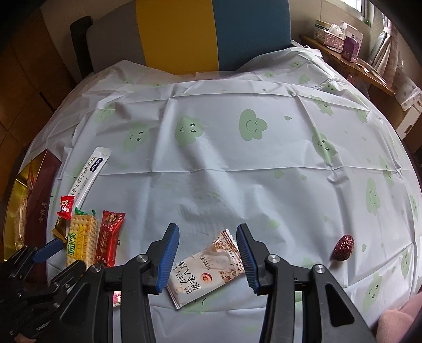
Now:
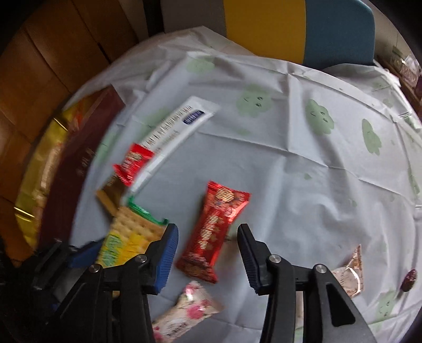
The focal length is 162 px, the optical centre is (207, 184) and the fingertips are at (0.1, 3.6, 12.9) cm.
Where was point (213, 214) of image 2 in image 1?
[104, 231]
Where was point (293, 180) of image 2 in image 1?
[157, 192]
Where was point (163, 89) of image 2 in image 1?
[80, 144]
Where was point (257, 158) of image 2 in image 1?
[132, 184]
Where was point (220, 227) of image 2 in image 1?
[107, 238]
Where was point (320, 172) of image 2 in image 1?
[180, 179]
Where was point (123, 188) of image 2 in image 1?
[65, 224]
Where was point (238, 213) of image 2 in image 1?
[119, 227]
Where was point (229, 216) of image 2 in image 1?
[112, 230]
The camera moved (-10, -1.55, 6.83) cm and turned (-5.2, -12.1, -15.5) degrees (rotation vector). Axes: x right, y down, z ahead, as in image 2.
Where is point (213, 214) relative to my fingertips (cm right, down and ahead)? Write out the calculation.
In image 1: (104, 231)
Lens distortion: too large to triangulate
Depth ~ 12.3 cm
Right of the camera = (x - centre x) * depth / focal length = (213 - 207) * 12.3 / 162 = 0.5 cm
Down from the camera = (y - centre y) * depth / focal length = (214 - 184) * 12.3 / 162 = 2.3 cm
Offset = (right, down, depth) - fingertips = (0.5, 2.3, 12.3) - (0.1, 3.6, 12.9) = (0.4, -1.3, -0.6) cm
Would closing now pinch that exact spot? maybe
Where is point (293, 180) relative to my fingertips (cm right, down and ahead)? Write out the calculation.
In image 1: (157, 192)
Lens distortion: too large to triangulate
Depth ~ 13.6 cm
Right of the camera ~ 8.1 cm
Down from the camera ~ -0.4 cm
Offset = (right, down, depth) - fingertips = (8.1, -0.4, 13.6) - (0.1, 3.6, 12.9) = (8.0, -4.0, 0.7) cm
Would closing now pinch that exact spot? no
